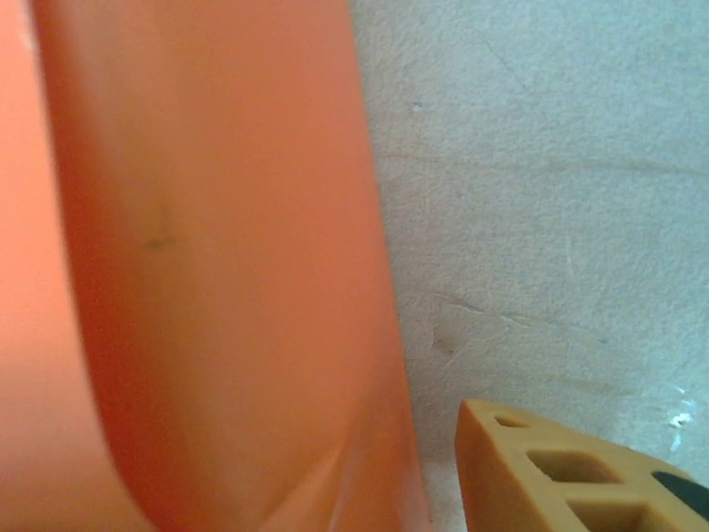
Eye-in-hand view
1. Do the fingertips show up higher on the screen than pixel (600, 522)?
yes
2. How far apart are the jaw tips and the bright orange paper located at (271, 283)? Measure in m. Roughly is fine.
0.05 m
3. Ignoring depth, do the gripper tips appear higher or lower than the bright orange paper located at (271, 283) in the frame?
lower
